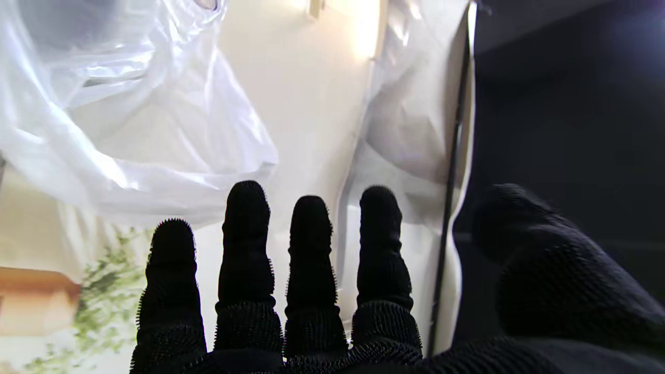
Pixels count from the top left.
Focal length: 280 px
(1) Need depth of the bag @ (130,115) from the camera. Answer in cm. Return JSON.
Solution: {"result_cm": 43.6}
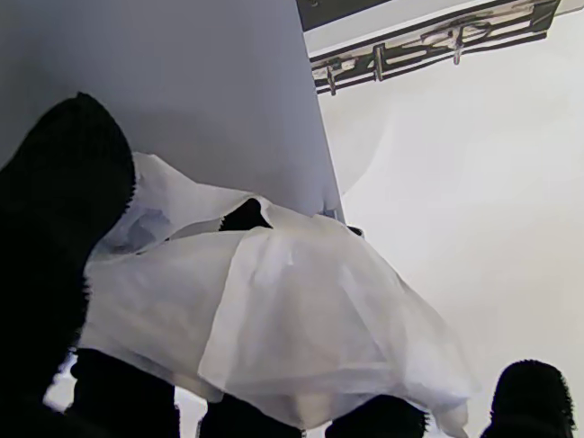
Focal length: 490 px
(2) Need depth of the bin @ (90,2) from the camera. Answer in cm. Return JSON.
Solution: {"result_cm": 13.7}
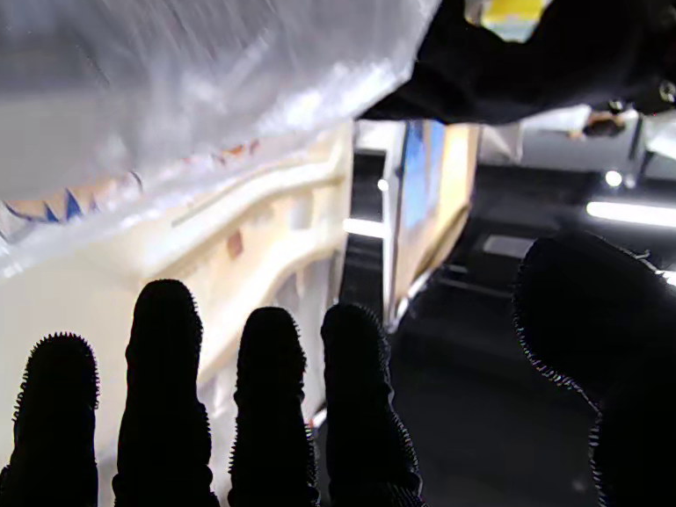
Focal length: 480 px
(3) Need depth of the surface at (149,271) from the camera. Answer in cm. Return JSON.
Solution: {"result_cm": 58.9}
